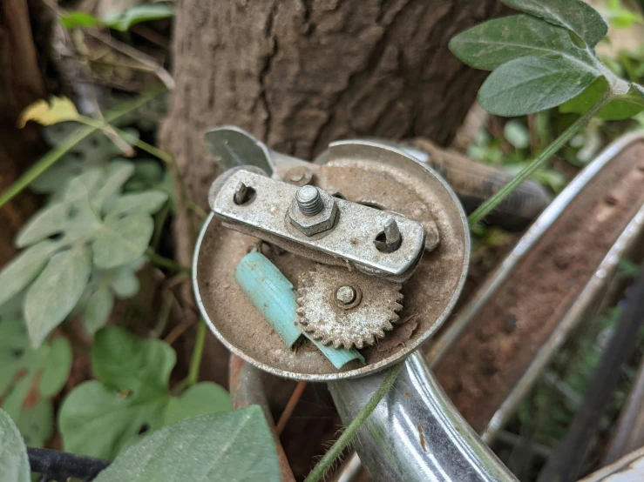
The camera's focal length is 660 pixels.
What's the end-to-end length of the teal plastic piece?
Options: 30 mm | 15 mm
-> 30 mm
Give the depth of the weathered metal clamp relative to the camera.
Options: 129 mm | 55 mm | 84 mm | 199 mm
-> 129 mm
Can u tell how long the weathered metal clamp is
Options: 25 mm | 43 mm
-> 43 mm
